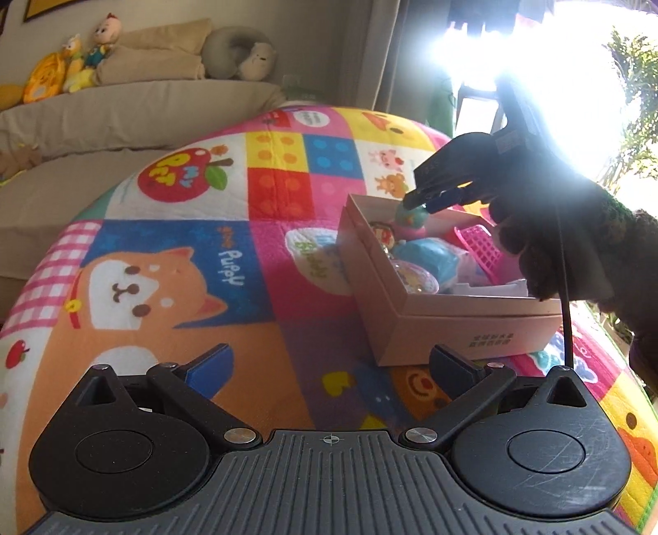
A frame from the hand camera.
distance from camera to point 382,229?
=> Approximately 31.6 centimeters.
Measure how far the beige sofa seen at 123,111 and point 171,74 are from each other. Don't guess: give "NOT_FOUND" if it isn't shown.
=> Somewhere around 22.8 centimeters.
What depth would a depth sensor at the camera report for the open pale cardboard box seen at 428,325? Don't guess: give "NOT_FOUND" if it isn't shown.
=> Maybe 20.3 centimeters.
